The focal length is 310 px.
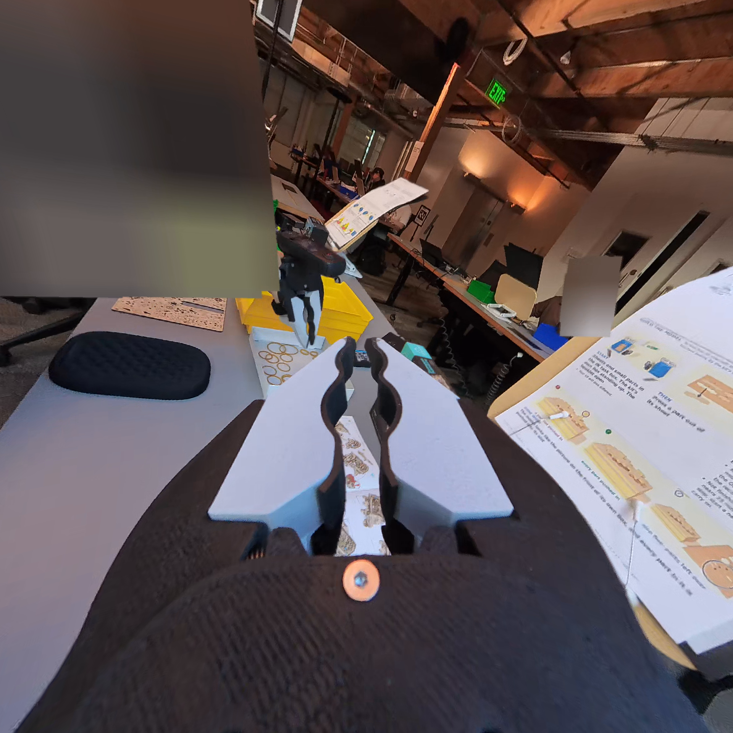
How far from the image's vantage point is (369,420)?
0.596m

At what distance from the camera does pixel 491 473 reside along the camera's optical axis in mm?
72

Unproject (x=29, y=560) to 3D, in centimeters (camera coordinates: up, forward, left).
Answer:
(-16.2, 25.6, 28.1)

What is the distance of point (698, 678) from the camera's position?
1.294m

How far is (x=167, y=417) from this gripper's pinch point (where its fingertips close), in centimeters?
38.6

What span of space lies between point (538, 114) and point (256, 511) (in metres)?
7.006

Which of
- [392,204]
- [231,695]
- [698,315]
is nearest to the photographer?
[231,695]

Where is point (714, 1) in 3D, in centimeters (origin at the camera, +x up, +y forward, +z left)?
(306.1, 257.8, -291.7)

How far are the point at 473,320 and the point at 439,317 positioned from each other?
6.309 feet

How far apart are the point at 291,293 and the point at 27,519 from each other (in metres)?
0.388

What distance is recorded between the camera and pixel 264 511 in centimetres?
6.4

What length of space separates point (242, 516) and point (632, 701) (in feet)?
0.214

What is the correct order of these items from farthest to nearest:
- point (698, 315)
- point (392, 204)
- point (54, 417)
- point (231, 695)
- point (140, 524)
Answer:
point (392, 204)
point (698, 315)
point (54, 417)
point (140, 524)
point (231, 695)

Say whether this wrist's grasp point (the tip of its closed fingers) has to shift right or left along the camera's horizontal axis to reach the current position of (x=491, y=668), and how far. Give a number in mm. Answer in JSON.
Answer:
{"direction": "right", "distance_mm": 18}

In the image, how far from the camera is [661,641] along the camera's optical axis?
29.5cm

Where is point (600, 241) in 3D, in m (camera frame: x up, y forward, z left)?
(1.768, 4.350, -3.313)

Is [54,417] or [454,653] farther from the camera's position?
[54,417]

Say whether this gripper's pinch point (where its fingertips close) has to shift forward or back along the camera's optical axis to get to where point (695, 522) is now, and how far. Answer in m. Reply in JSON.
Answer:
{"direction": "forward", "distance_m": 0.159}

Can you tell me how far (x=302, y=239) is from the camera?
1.565ft

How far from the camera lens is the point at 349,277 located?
1374 millimetres

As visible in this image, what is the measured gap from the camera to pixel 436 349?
3033mm

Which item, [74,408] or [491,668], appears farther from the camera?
[74,408]

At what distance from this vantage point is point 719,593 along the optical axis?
28.4 cm

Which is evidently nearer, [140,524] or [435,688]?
[435,688]

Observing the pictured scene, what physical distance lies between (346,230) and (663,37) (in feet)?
14.869

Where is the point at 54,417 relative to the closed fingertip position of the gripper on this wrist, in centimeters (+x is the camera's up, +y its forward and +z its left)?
(-7.3, 20.3, 36.0)

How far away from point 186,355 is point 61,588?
32.4cm
